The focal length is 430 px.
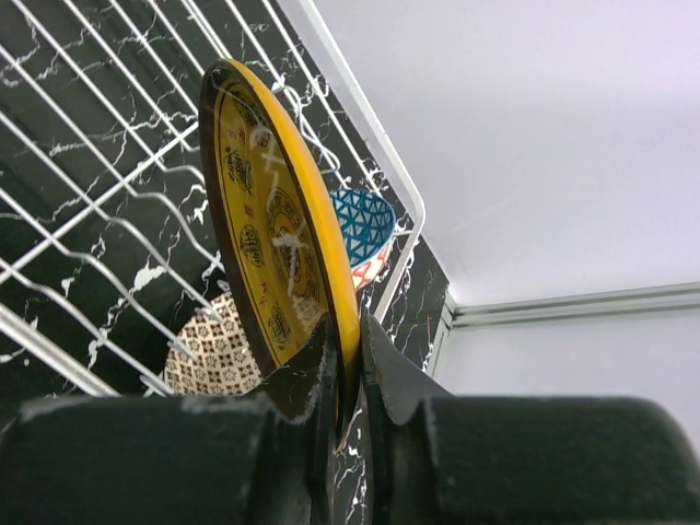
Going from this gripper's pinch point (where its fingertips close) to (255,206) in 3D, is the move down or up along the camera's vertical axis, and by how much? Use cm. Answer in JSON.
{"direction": "up", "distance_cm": 4.7}

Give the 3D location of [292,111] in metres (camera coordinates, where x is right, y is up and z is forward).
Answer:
(-0.068, 0.172, 0.471)

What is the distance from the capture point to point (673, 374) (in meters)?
0.526

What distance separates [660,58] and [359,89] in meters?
0.313

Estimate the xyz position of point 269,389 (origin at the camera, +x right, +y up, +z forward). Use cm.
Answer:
(-1.6, -2.3, 8.1)

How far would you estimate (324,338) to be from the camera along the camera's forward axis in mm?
115

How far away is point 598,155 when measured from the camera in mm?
490

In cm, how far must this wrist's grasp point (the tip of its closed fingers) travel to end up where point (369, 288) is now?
38.6

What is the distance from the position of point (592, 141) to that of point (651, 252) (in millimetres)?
190

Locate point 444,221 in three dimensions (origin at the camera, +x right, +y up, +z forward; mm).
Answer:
(135, 68, 641)

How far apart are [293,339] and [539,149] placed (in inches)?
17.18

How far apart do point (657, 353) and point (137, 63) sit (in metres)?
0.667

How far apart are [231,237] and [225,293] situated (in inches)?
5.64

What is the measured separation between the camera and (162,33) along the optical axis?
1.168 feet

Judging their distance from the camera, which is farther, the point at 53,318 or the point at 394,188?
the point at 394,188

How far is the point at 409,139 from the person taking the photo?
56.0cm

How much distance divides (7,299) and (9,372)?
0.042 meters

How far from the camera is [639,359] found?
1.841 feet

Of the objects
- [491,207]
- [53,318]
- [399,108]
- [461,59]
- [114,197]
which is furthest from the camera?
[491,207]

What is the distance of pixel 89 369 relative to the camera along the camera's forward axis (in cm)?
27.4

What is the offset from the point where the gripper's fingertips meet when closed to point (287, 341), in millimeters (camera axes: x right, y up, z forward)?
(-30, -15, 51)

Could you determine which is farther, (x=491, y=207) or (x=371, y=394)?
(x=491, y=207)

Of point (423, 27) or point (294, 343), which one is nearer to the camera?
point (294, 343)

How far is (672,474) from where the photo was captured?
3.0cm

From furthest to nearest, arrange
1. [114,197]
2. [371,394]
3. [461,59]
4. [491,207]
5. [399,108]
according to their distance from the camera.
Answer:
[491,207], [399,108], [461,59], [114,197], [371,394]

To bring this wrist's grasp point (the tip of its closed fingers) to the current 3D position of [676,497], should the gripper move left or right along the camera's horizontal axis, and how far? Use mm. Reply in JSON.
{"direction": "right", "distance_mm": 24}

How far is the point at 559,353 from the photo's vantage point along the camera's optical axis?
0.627m
